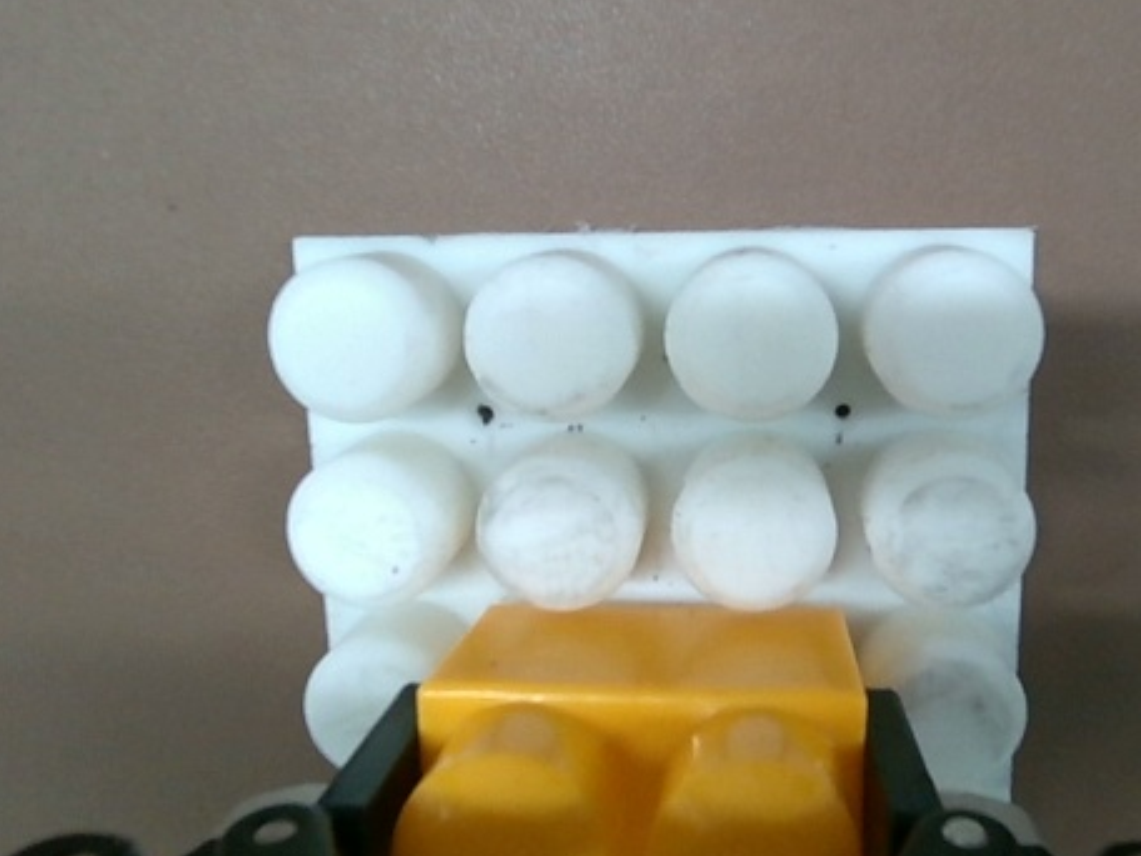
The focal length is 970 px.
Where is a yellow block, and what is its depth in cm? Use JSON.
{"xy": [666, 754], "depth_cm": 13.7}
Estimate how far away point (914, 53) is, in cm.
16.2
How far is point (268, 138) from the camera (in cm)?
16.6
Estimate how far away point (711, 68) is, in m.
0.163
